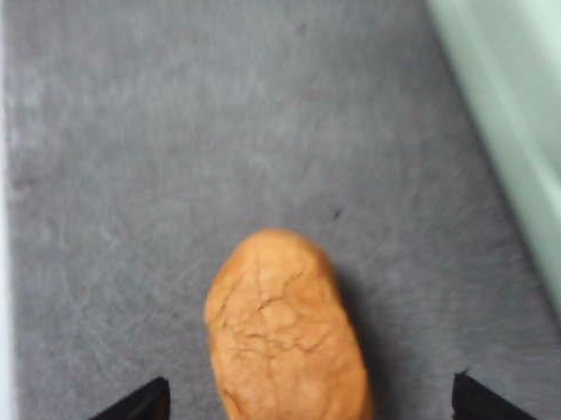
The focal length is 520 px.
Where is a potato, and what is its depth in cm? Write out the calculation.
Location: (288, 360)
Edges: (216, 385), (357, 342)
Apparent size = √((357 - 216)² + (385 - 342)²) = 147 px
Actual size ≈ 4.7 cm
Depth = focal length × actual size / apparent size = 520 × 4.7 / 147 = 16.6 cm
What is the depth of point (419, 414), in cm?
20.2
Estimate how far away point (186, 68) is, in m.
0.264
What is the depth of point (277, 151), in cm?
24.6
